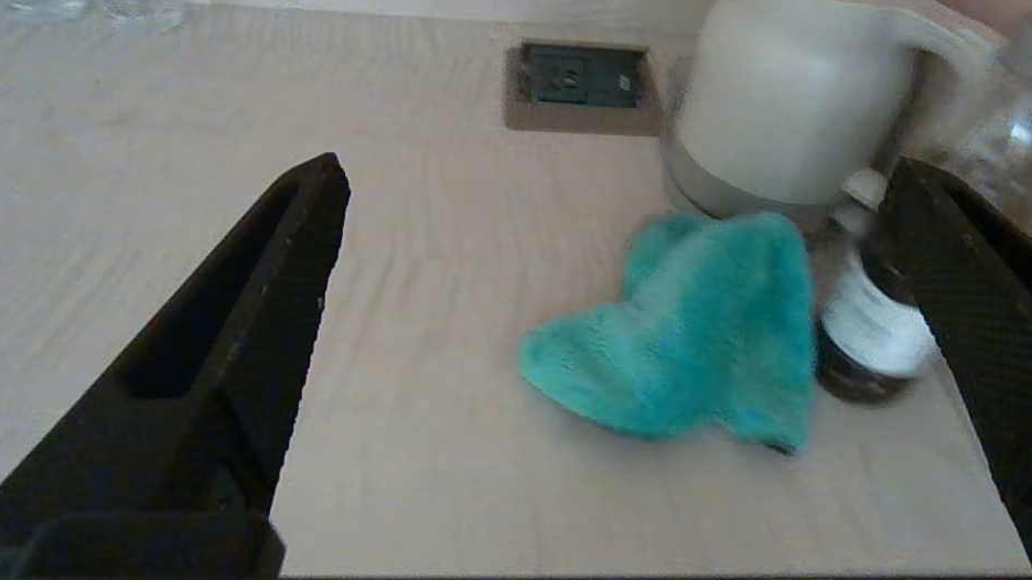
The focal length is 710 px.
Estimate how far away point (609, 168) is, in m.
0.56
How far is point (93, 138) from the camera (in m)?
0.53
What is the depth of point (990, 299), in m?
0.09
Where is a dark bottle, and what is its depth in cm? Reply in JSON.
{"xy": [877, 346], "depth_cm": 37.5}
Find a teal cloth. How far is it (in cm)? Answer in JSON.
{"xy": [666, 361], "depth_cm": 36.9}
